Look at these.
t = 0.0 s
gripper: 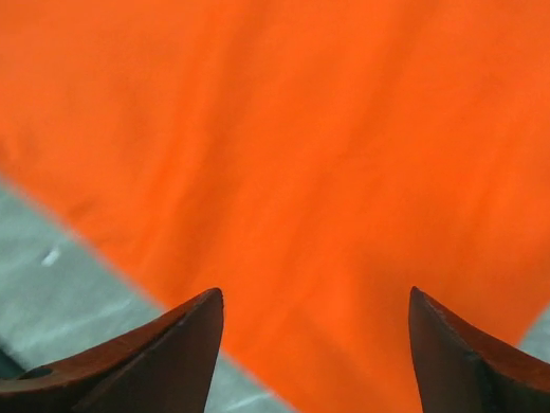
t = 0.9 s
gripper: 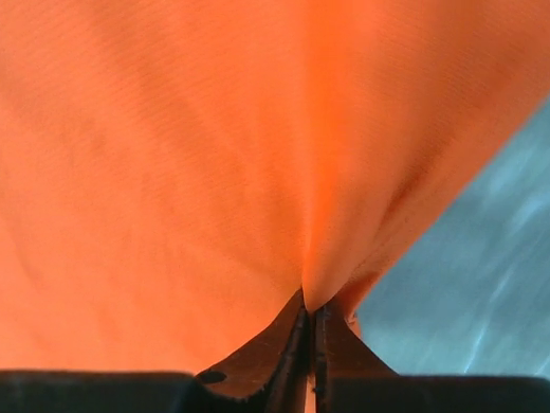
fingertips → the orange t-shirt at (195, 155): 2.5 in
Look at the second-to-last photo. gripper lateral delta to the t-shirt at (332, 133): right: 0.3 in
